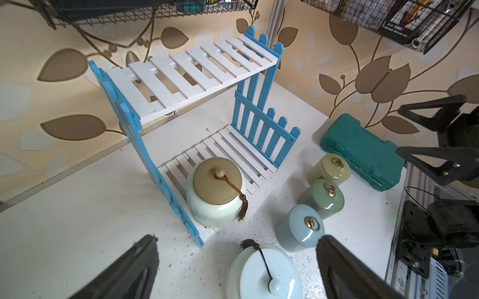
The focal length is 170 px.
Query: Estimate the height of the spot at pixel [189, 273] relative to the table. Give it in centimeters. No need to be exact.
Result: 0
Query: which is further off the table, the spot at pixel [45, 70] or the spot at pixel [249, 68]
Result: spot at pixel [249, 68]
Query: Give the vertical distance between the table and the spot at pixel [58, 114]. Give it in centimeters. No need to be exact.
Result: 12
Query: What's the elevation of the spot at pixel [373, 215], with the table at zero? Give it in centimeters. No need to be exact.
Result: 0
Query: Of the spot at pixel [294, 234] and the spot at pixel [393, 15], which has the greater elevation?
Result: spot at pixel [393, 15]
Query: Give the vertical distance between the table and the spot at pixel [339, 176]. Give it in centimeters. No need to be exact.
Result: 8
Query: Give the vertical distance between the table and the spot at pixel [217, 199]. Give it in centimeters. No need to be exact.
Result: 12
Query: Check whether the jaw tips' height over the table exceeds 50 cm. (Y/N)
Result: N
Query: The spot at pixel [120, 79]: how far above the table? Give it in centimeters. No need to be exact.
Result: 28
